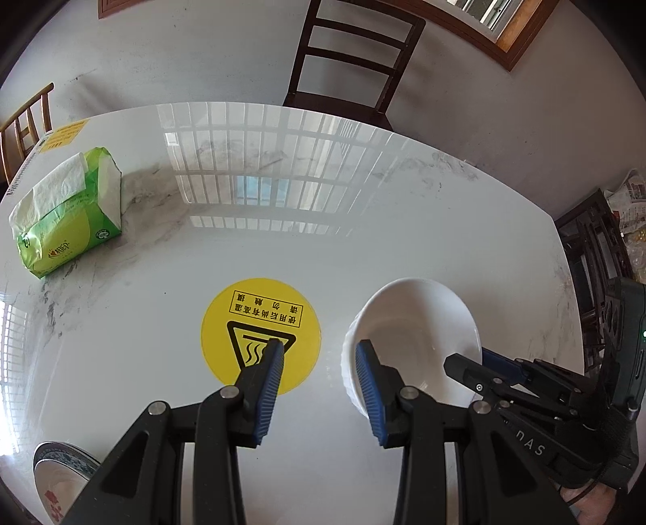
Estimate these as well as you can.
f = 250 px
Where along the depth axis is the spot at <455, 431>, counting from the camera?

63 millimetres

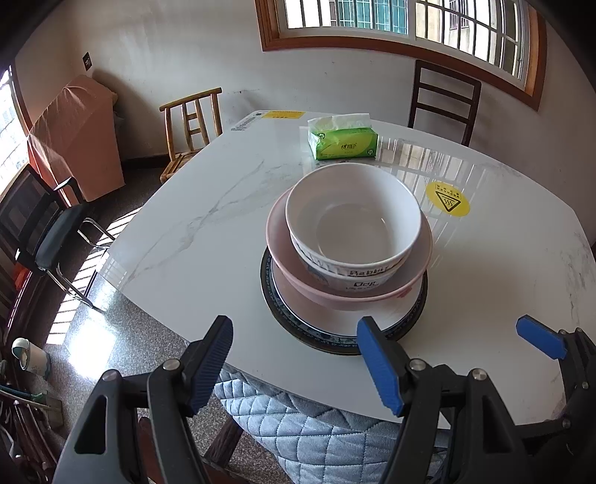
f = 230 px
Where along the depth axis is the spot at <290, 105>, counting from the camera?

1106 millimetres

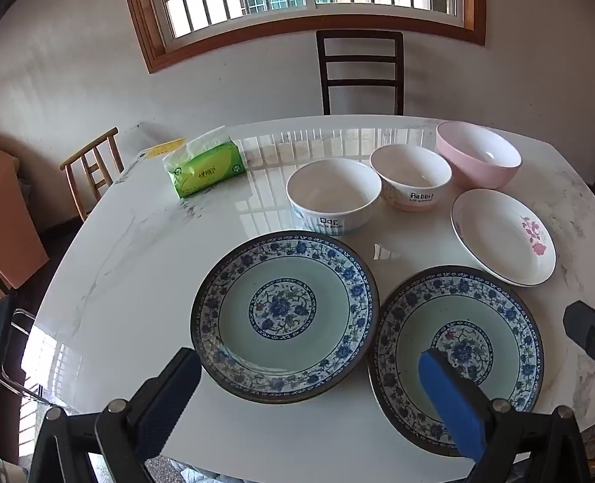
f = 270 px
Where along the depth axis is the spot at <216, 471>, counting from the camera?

170 millimetres

